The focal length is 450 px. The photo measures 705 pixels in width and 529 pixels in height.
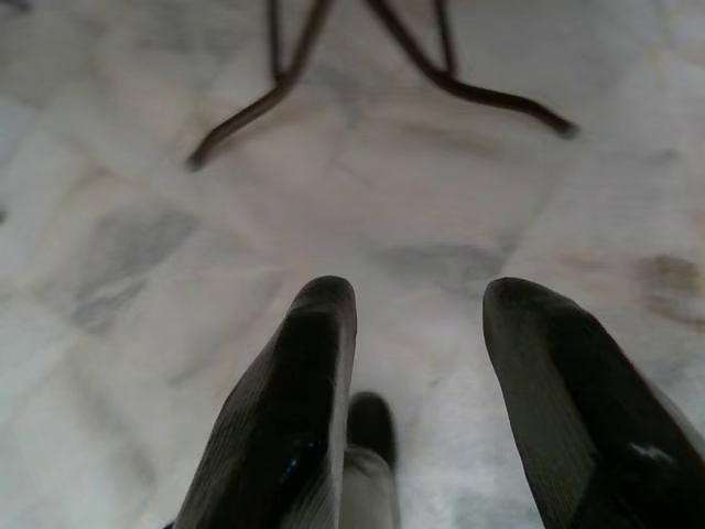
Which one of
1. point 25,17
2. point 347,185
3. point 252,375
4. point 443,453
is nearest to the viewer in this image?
point 252,375

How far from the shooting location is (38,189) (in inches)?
32.62

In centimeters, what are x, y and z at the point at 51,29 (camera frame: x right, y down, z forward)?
(-62.7, -47.6, 91.0)

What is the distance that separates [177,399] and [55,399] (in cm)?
22.5

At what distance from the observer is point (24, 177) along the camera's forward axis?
83.6cm

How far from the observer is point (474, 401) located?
628mm

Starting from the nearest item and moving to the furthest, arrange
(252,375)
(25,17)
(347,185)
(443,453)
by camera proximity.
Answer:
1. (252,375)
2. (443,453)
3. (347,185)
4. (25,17)

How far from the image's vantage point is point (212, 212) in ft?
2.588

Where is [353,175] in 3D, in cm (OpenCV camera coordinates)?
(-0.2, -14.9, 78.9)

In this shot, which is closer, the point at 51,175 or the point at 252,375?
the point at 252,375

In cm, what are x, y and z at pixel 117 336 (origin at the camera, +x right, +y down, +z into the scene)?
(-39.8, 13.0, 73.9)

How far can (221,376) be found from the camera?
2.238 ft

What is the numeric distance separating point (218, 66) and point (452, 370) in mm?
695

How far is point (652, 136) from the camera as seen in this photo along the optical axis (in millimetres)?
774

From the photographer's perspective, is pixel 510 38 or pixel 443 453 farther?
pixel 510 38

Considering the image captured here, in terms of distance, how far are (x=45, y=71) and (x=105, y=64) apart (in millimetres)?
128

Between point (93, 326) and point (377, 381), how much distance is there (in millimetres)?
496

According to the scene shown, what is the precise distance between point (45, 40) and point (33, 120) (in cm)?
18.5

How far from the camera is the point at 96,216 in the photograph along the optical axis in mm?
806

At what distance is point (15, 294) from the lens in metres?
0.789

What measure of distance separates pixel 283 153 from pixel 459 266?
37.2 cm

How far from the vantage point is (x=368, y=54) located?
0.833 m

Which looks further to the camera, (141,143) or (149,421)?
(141,143)
